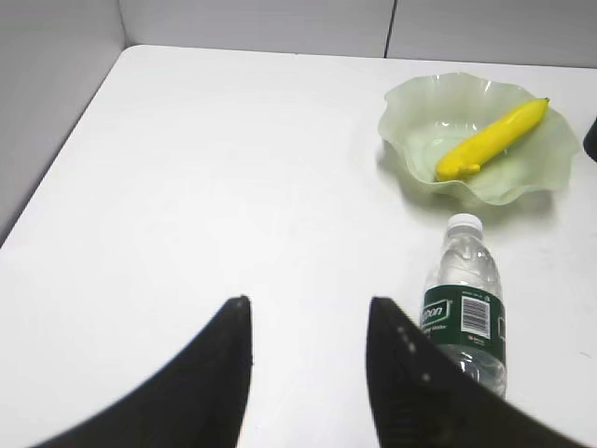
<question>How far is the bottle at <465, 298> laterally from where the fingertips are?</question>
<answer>right: 11.9 cm</answer>
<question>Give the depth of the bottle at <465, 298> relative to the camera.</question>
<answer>about 34.1 cm</answer>
